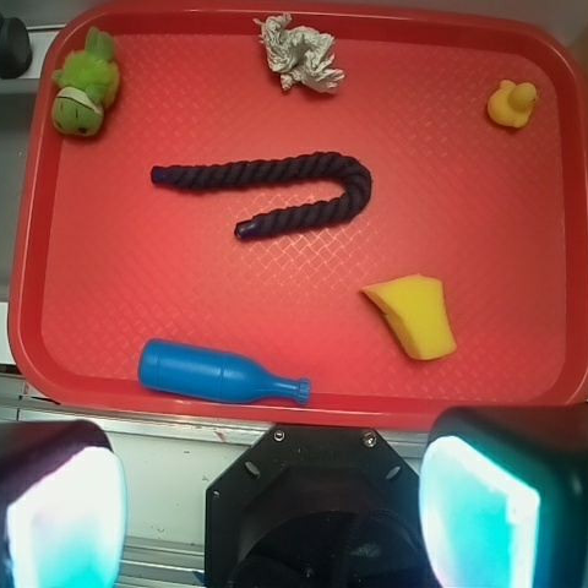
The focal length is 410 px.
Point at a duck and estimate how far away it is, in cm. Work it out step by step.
Location: (510, 104)
Edges: (502, 125), (519, 83)
Apparent span = √((519 - 502)² + (125 - 83)²) = 45 px
Real span ≈ 3.1 cm
Distance = focal length · real span / apparent span = 410 · 3.1 / 45 = 28.2 cm
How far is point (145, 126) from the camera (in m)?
0.305
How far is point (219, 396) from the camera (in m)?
0.261
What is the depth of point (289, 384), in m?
0.265
